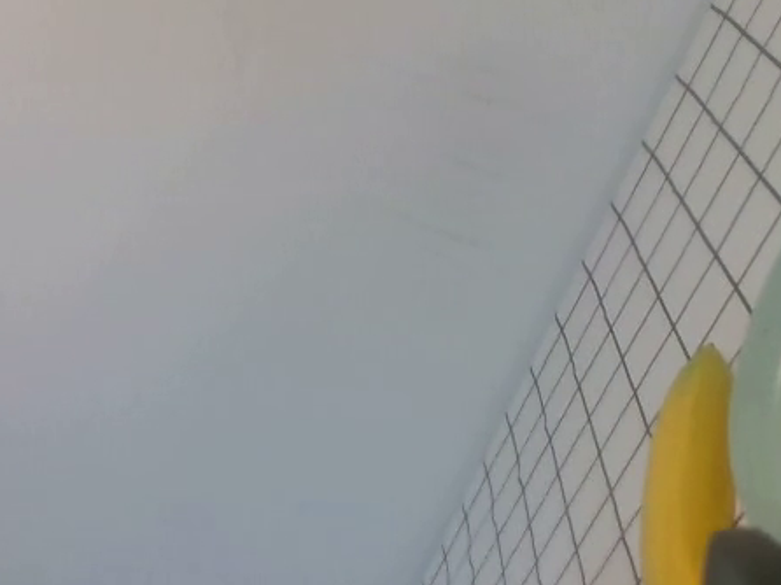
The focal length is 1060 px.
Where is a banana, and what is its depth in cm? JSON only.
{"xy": [689, 487], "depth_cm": 48.2}
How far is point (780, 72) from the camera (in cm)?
57.4
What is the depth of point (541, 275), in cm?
79.9
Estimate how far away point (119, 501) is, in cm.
88.6
